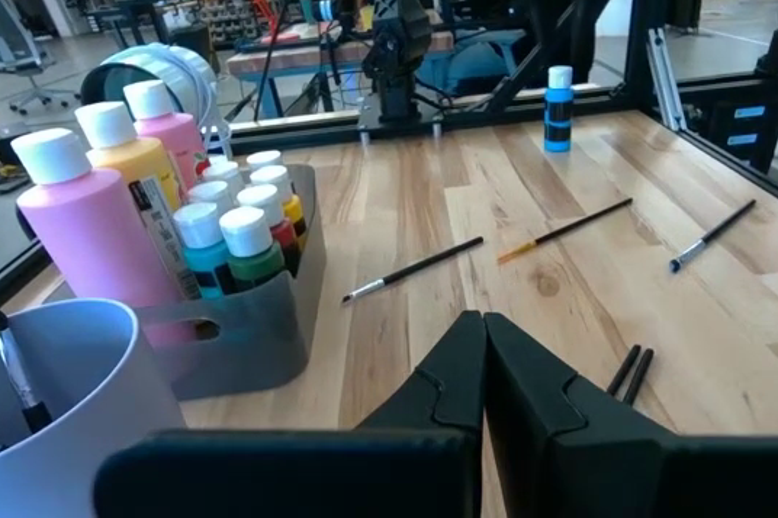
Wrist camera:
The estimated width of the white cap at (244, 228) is 2.6 centimetres.
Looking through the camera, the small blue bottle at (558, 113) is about 57.5 centimetres away.
